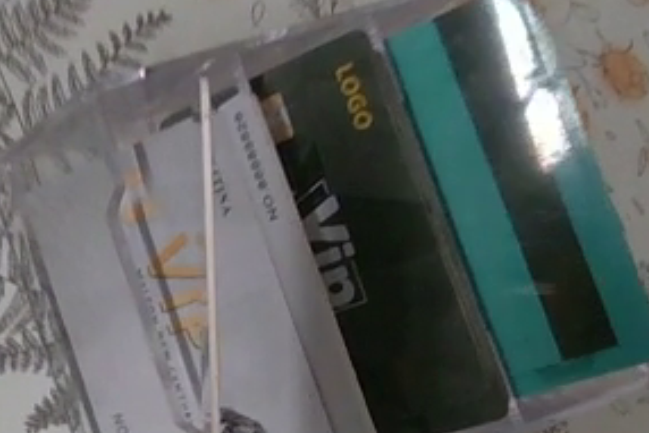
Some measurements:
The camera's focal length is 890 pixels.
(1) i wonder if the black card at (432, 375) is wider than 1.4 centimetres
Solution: yep
